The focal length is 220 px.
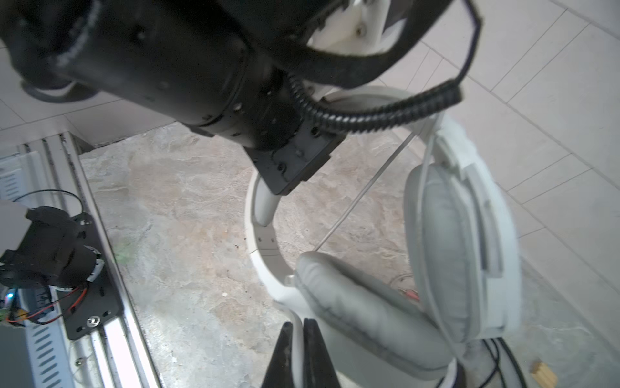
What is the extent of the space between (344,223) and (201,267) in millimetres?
300

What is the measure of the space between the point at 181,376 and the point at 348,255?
34.3 centimetres

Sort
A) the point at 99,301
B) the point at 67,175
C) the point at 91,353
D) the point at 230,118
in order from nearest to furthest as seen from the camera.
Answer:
the point at 230,118 → the point at 91,353 → the point at 99,301 → the point at 67,175

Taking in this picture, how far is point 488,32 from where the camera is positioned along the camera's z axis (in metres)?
0.417

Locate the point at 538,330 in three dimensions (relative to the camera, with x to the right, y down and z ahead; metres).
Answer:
(0.489, 0.230, 0.441)

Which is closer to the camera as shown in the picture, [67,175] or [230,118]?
[230,118]

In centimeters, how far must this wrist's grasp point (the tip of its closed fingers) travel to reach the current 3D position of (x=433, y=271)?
10.0

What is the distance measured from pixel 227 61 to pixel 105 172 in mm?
539

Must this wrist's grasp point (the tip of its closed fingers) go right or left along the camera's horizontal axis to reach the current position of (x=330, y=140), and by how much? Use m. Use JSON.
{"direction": "right", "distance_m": 0.021}

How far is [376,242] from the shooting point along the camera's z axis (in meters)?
0.477

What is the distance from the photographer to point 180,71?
0.243 feet

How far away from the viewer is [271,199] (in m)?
0.182

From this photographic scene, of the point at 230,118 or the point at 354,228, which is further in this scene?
the point at 354,228

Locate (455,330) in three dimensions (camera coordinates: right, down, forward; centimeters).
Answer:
(10.0, 7.2, 13.8)

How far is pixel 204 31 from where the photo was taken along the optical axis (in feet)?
0.243

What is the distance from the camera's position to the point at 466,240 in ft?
0.411

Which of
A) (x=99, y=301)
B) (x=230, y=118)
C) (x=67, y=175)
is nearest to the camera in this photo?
(x=230, y=118)

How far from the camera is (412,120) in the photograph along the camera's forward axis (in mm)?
90

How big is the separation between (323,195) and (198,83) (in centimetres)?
44.2

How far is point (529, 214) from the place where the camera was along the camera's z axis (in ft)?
1.592

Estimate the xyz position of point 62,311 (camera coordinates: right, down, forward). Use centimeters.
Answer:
(-37.2, 15.0, 34.1)

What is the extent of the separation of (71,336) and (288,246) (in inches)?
14.16

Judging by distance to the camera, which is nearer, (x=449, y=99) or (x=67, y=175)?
(x=449, y=99)

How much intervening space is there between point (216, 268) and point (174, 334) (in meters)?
0.112

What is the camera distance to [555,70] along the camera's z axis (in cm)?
37.3

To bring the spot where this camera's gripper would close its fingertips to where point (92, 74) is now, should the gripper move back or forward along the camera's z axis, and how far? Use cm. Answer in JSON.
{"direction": "back", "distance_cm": 3.0}

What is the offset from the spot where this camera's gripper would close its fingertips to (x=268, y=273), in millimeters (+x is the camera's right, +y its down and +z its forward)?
(-23, -2, 80)
